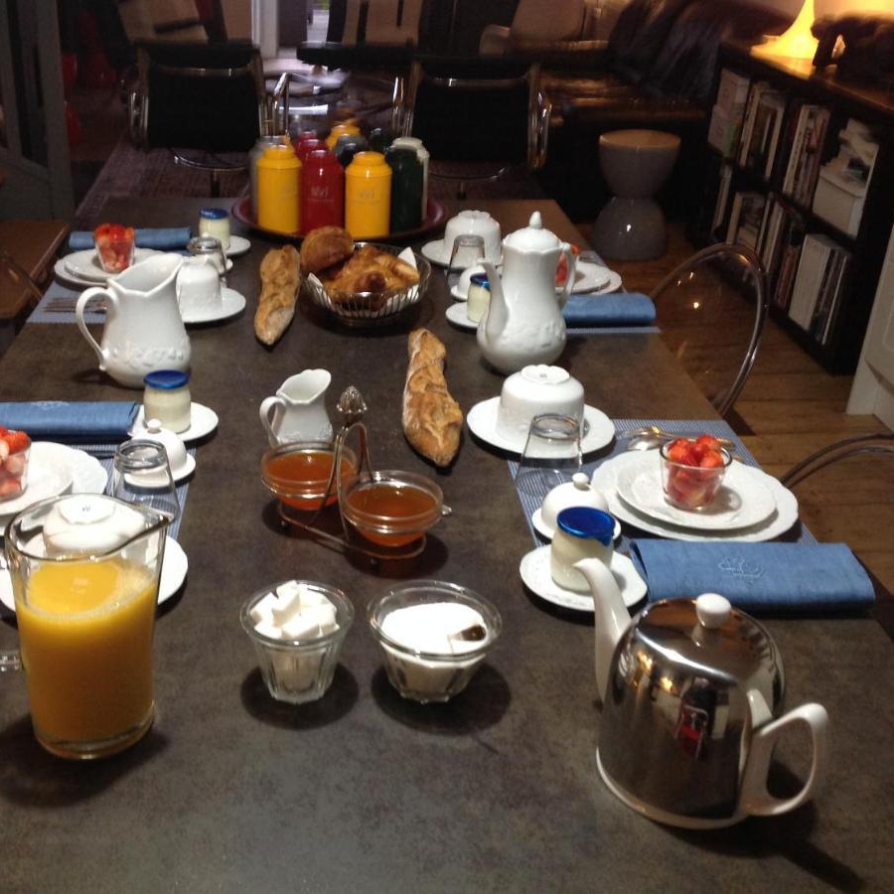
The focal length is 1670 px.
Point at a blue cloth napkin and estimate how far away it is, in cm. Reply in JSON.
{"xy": [756, 574], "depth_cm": 151.1}
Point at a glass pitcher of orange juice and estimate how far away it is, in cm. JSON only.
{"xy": [78, 619], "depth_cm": 130.3}
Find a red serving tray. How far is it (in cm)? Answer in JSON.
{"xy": [404, 235], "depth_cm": 253.9}
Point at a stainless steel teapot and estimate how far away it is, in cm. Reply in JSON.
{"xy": [691, 707], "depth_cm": 124.4}
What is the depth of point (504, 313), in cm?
197.1
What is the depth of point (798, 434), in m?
3.35
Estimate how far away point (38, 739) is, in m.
1.35
